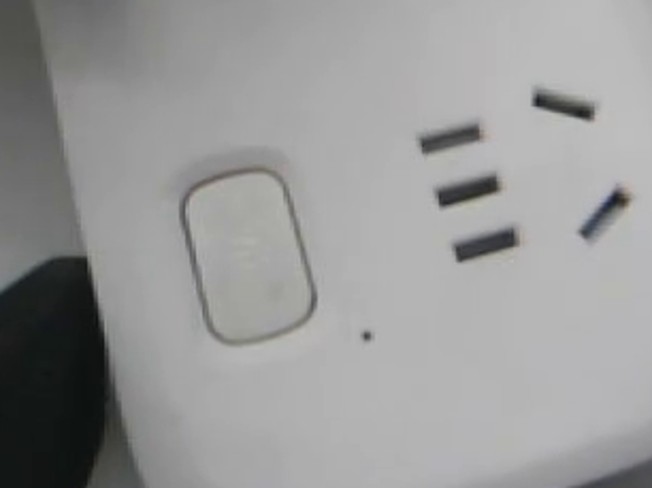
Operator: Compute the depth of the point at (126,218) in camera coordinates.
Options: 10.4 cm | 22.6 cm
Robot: 10.4 cm
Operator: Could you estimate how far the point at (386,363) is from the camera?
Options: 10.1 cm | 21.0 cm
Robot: 10.1 cm
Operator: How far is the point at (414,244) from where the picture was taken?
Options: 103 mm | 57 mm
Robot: 103 mm
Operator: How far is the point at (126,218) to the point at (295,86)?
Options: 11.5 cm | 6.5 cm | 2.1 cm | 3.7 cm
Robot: 2.1 cm
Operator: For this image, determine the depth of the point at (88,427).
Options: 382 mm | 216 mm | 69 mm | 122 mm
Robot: 122 mm
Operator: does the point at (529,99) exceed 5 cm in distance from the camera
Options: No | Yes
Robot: Yes
